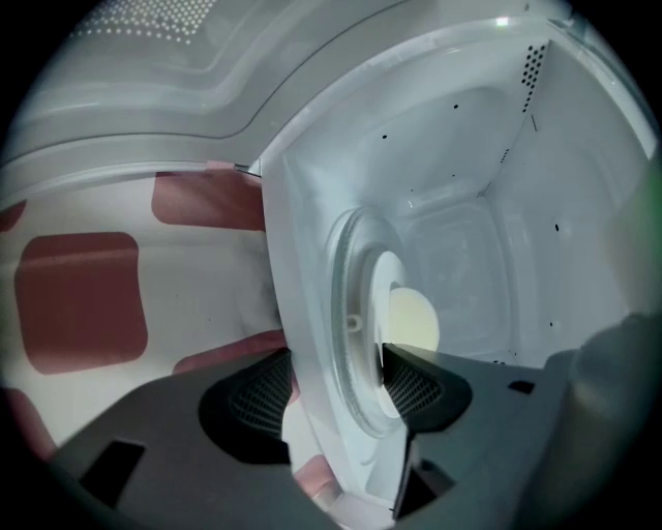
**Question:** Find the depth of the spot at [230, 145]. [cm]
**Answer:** 6.7

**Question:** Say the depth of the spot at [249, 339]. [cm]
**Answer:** 9.0

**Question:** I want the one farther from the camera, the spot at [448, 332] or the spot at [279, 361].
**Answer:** spot at [448, 332]

